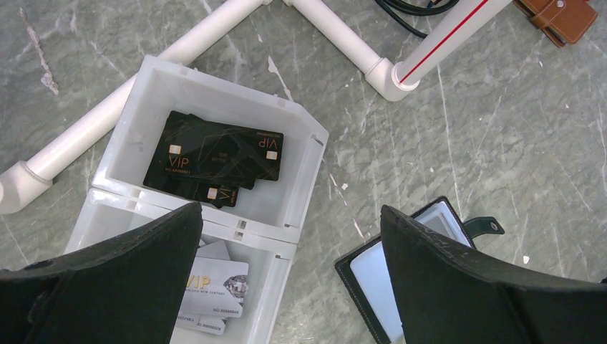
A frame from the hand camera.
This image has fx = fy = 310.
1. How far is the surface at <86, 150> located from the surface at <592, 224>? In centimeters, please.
approximately 60.9 centimeters
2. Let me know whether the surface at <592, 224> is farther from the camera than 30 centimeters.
yes
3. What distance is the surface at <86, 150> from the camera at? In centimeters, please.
approximately 31.6 centimeters
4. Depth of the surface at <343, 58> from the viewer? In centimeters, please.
approximately 37.7 centimeters
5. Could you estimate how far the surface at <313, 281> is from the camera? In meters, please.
approximately 0.336 meters
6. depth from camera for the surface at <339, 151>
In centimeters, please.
approximately 36.0 centimeters
